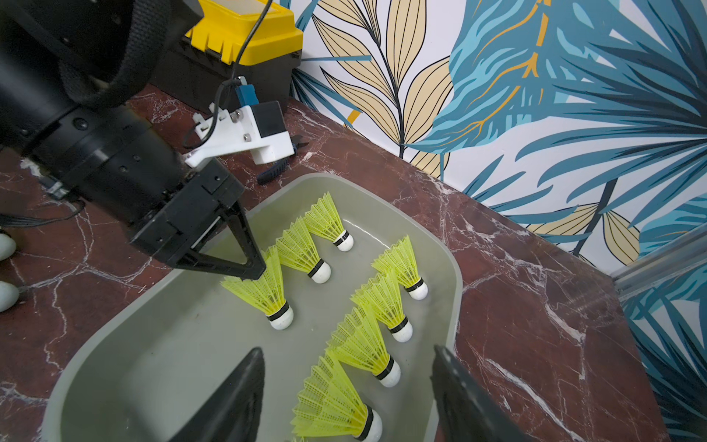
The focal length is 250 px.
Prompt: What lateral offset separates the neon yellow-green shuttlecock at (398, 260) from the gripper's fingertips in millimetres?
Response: right 65mm

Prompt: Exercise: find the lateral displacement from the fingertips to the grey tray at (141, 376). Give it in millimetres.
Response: left 183mm

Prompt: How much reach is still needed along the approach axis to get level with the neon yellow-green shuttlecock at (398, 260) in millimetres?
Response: 207mm

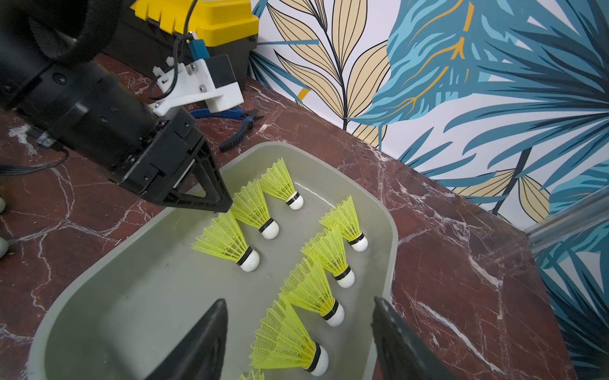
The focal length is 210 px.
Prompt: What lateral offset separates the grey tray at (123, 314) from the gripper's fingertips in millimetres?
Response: left 181mm

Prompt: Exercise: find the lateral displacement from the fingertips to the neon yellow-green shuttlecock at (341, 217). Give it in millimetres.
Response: right 61mm

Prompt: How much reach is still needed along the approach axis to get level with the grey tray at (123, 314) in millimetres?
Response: 77mm

